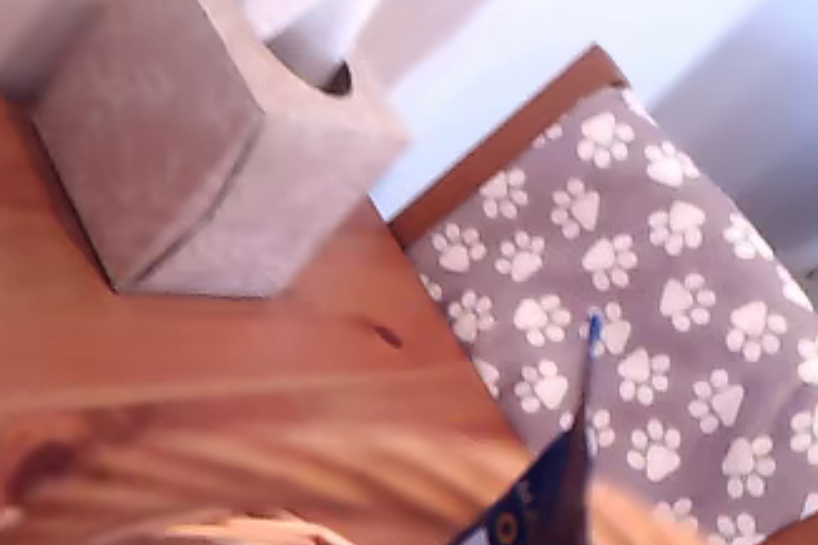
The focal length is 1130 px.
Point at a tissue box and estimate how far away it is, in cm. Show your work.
Pixel: (212, 167)
Endpoints: (84, 34), (320, 240)
Size in the image = √((320 − 84)² + (240 − 34)²) = 313 px
Actual size ≈ 14.1 cm
Distance = focal length × actual size ÷ size in the image = 1130 × 14.1 ÷ 313 = 50.9 cm
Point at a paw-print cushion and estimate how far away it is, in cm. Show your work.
Pixel: (728, 418)
Endpoints: (512, 167), (784, 525)
Size in the image = √((784 − 512)² + (525 − 167)²) = 450 px
Actual size ≈ 26.2 cm
Distance = focal length × actual size ÷ size in the image = 1130 × 26.2 ÷ 450 = 65.8 cm
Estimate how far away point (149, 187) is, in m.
0.500
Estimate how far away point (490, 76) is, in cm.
78.1
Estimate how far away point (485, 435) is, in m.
0.649
